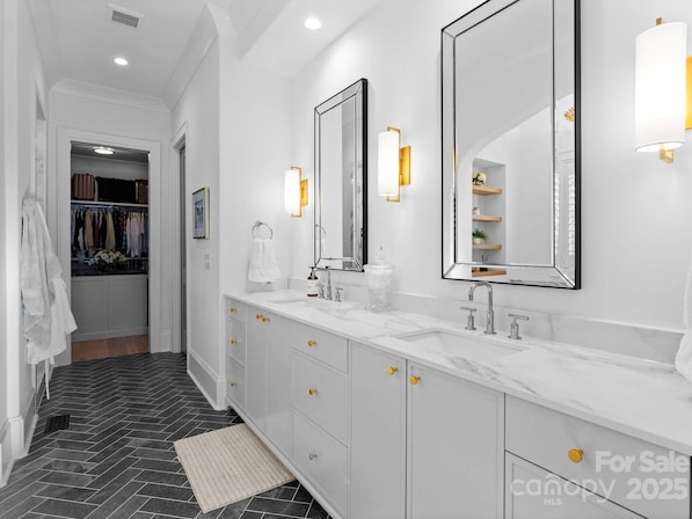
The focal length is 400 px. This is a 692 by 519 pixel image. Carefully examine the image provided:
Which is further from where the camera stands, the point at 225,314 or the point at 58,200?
the point at 58,200

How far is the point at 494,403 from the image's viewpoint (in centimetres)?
112

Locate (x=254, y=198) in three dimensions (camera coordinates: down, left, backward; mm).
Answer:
(-504, 759, -3340)

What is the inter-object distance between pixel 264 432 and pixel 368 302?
1.03 m

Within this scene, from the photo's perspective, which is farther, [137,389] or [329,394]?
[137,389]

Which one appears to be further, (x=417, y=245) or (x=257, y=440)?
(x=257, y=440)

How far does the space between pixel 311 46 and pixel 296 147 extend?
0.78 m

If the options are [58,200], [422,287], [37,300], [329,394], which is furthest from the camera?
[58,200]

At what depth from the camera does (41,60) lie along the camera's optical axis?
3570 mm

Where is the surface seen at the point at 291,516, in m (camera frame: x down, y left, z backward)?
(1.20, 0.25, -1.88)

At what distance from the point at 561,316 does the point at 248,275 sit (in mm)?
2343

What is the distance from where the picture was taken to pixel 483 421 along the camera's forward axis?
1146 mm

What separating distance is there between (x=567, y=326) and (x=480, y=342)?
0.33m

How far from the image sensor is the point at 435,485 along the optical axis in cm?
129

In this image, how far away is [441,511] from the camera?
1266 mm

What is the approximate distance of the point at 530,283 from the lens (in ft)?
5.50

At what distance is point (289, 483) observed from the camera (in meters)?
2.15

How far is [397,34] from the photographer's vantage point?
235cm

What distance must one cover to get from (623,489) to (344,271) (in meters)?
2.13

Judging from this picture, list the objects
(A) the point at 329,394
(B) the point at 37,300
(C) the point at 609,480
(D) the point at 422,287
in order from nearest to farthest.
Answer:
(C) the point at 609,480 → (A) the point at 329,394 → (D) the point at 422,287 → (B) the point at 37,300

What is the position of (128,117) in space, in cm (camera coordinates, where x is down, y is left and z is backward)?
(-165, 253, -468)

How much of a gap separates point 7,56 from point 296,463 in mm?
2828

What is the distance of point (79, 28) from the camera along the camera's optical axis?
333cm
